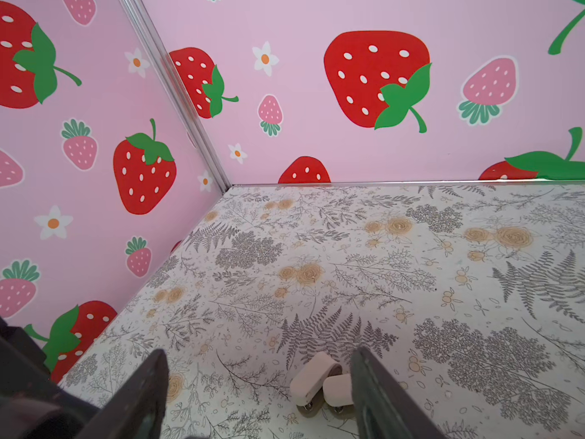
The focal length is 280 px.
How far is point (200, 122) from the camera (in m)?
0.805
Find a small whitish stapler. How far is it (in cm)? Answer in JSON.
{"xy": [322, 367], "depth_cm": 32.5}
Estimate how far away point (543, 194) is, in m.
0.424
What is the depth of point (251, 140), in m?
0.752
